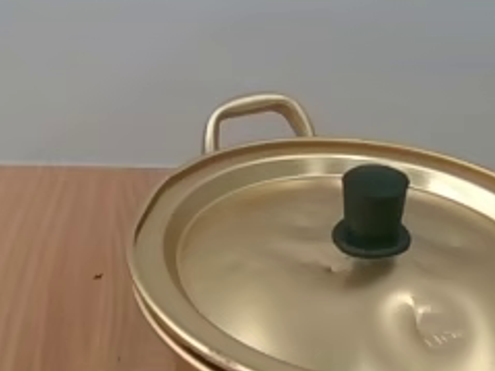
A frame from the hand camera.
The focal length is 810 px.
What's the end-to-end length of the black knob?
A) 0.032 metres
B) 0.055 metres
A
what depth is the black knob at
A) 0.124 metres
B) 0.595 metres
C) 0.272 metres
C
Looking at the black knob, how wide is it?
A) 0.031 metres
B) 0.049 metres
C) 0.020 metres
C
